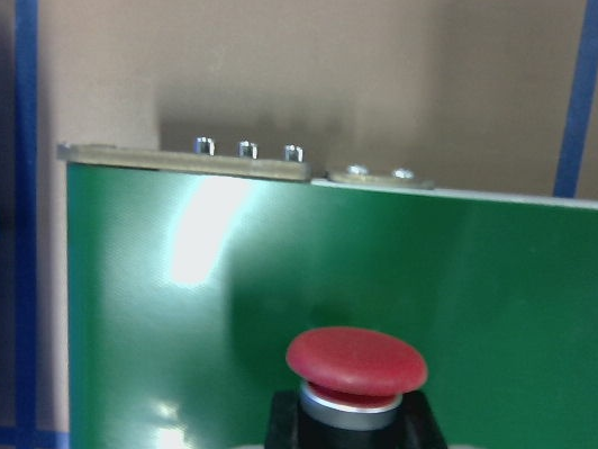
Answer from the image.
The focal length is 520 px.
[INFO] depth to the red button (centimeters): 14.8
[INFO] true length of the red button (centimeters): 4.1
